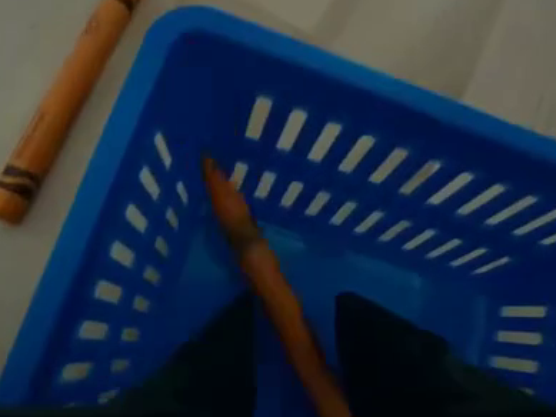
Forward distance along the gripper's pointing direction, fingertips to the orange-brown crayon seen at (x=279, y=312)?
About 0.5 cm
